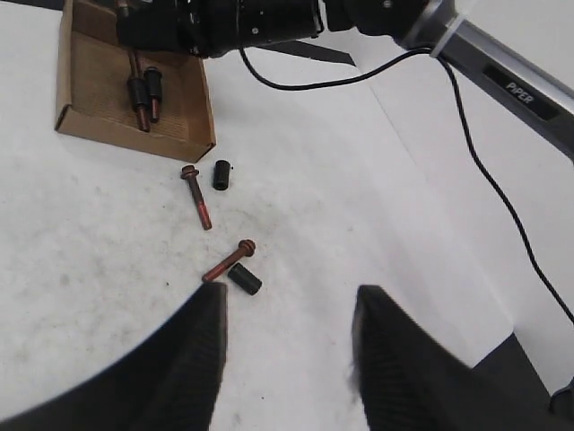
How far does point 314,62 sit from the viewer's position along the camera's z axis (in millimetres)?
832

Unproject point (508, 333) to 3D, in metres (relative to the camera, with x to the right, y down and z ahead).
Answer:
(0.369, 0.230, 0.749)

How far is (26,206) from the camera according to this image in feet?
1.22

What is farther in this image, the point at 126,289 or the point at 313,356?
the point at 313,356

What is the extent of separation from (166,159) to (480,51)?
0.33 meters

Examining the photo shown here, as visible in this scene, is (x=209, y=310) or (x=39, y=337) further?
(x=39, y=337)

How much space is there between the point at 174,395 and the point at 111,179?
400 mm

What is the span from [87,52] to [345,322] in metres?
0.43

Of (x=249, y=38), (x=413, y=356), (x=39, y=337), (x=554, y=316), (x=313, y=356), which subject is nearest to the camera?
(x=413, y=356)

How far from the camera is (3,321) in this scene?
0.32 meters

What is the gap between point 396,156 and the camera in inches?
33.10

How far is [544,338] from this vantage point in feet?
2.43

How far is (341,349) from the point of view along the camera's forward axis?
503 mm

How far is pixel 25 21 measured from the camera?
0.47 meters

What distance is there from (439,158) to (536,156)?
16.7cm

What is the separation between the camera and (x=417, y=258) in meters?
0.70

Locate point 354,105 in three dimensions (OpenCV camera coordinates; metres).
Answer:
(0.127, -0.173, 0.844)

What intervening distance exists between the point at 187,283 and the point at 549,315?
0.62 m

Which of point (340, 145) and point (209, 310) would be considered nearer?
point (209, 310)

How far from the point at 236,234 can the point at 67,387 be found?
8.71 inches

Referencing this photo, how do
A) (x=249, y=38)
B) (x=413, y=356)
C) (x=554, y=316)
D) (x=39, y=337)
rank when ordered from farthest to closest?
(x=554, y=316) > (x=249, y=38) > (x=39, y=337) > (x=413, y=356)

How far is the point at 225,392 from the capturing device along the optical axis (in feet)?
1.29

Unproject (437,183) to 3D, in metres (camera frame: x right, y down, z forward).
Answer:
(0.284, -0.024, 0.846)
